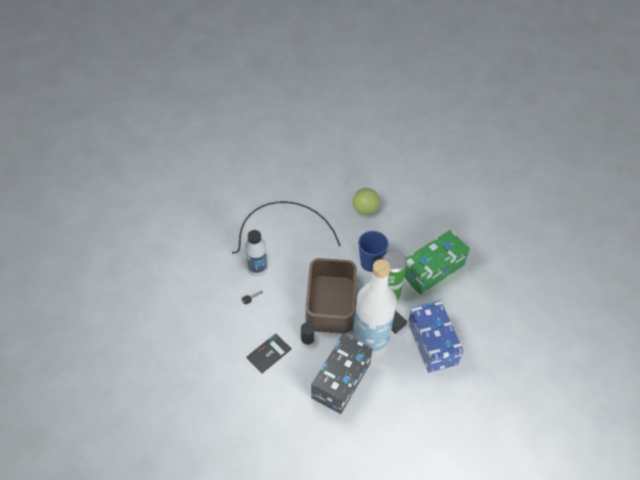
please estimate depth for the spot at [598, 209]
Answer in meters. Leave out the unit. 1.77
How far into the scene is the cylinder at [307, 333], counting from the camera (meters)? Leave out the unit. 1.50
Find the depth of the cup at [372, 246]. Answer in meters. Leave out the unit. 1.65
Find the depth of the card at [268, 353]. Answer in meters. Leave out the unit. 1.52
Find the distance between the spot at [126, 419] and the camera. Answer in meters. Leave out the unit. 1.44
